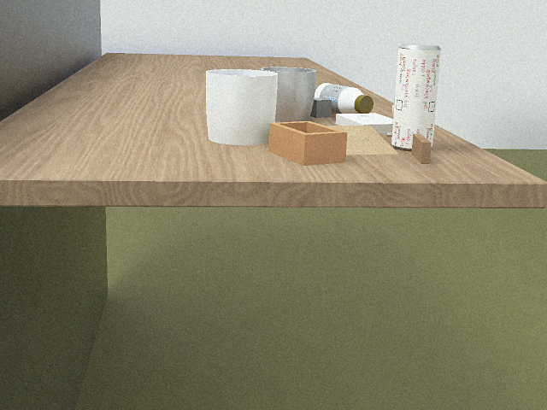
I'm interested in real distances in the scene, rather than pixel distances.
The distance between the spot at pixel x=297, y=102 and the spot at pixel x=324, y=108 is 0.083 metres.
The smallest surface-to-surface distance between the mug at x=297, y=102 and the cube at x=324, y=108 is 0.011 metres.
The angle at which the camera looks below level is 15°.
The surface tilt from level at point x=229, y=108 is 88°.
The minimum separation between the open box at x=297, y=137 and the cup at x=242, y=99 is 0.044 metres.
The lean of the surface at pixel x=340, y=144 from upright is 0°.
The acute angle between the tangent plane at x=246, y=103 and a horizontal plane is 88°.
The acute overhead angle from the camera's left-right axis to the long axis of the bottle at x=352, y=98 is 56°.
